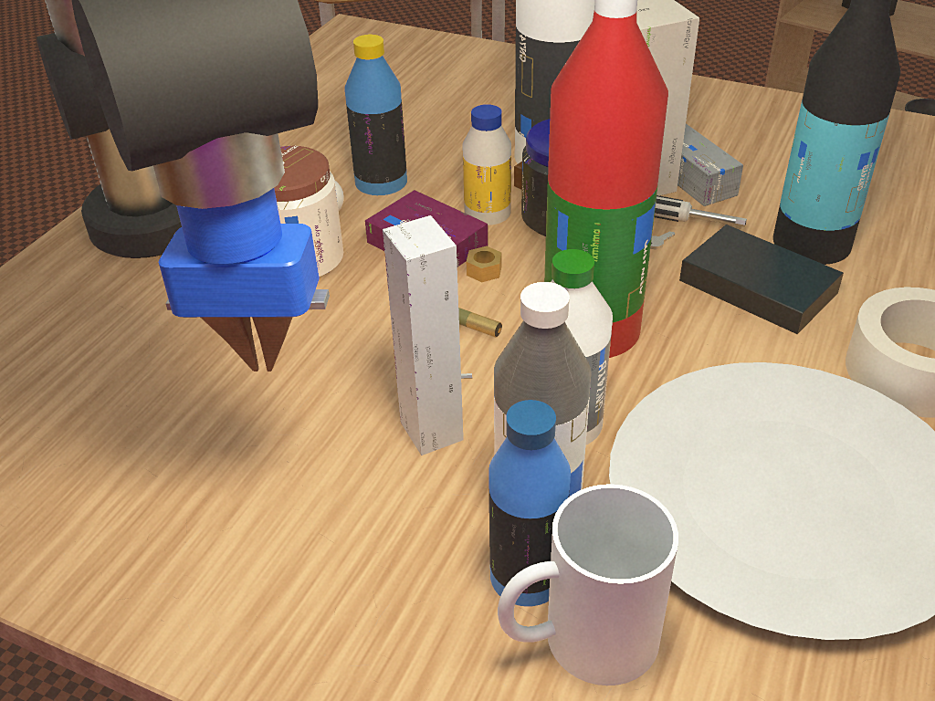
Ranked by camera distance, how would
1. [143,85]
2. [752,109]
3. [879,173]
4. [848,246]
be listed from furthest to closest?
[752,109] → [879,173] → [848,246] → [143,85]

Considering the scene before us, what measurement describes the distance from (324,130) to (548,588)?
2.309ft

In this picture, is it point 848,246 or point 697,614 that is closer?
point 697,614

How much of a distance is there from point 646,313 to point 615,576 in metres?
0.313

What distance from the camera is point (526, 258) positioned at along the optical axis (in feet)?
3.261

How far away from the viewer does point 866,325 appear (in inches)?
32.73

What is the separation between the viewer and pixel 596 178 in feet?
2.496

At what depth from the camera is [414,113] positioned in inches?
48.23

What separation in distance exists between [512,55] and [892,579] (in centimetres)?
88.5

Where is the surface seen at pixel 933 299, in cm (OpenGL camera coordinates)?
(39.6, 4.3, -85.5)

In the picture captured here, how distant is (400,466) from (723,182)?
489 millimetres

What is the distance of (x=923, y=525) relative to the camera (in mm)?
723

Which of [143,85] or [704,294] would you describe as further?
[704,294]

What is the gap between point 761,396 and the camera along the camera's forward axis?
32.47 inches

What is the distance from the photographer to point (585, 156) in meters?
0.752

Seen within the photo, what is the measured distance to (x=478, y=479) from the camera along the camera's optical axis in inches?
30.61

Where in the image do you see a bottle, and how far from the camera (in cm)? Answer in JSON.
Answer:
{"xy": [525, 496], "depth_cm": 61.7}

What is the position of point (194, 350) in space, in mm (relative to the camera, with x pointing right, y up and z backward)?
(-245, 0, -901)
